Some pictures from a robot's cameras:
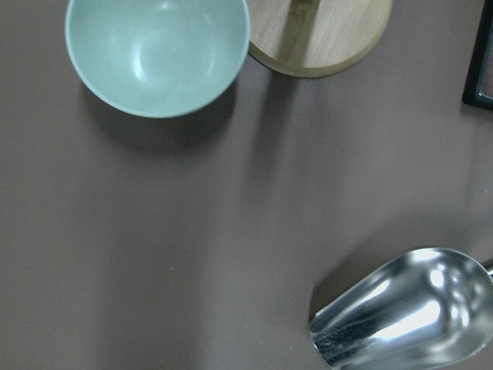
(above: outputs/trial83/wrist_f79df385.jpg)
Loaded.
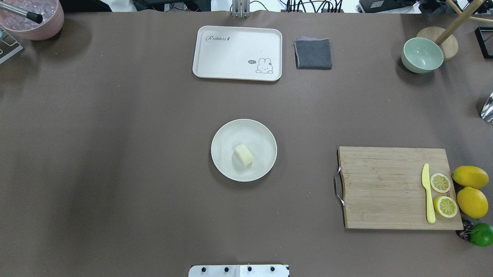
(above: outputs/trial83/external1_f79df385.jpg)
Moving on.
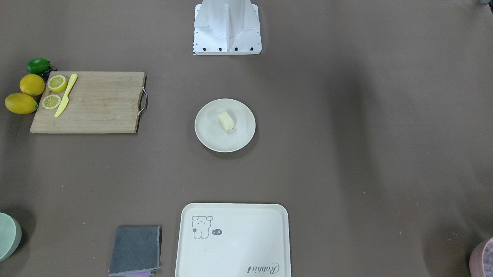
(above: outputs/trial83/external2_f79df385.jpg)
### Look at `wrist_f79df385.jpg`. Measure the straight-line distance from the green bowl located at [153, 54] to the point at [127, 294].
I get 21.0 cm.

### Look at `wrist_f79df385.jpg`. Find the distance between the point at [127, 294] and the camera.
Maybe 31.1 cm.

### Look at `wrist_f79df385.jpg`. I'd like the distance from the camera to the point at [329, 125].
Somewhere near 32.1 cm.

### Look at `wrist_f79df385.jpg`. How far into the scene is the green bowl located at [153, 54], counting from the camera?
31.2 cm or so.

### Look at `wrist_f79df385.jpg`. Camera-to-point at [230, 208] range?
31.6 cm.

